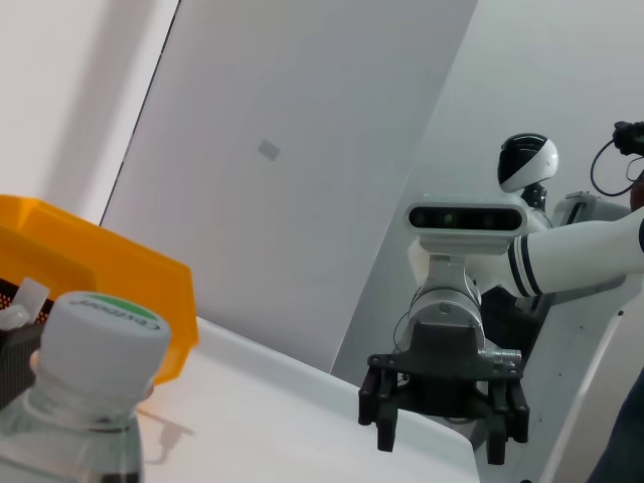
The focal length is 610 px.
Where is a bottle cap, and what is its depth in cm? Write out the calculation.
Position in the image: (104, 344)
Opposite edges: (46, 322), (158, 367)
Size in pixels = sqrt((158 - 46)^2 + (367 - 322)^2) = 121 px
Actual size ≈ 3.1 cm
Distance from the camera = focal length * actual size / size in pixels = 610 * 3.1 / 121 = 15.6 cm
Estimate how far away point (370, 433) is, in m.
0.68
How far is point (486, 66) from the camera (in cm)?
244.2
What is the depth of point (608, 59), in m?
2.39
